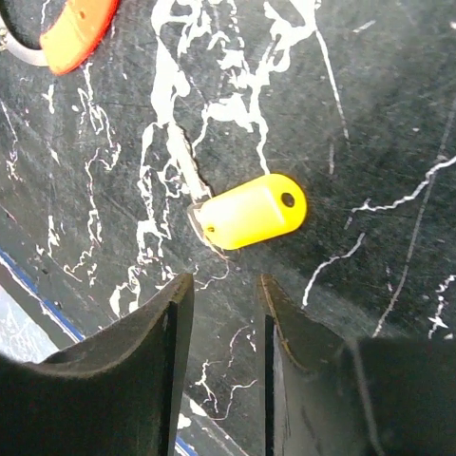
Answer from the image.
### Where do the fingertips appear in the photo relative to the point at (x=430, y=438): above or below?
above

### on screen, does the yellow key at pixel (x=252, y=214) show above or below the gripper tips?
above

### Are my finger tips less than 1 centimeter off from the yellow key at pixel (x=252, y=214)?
no

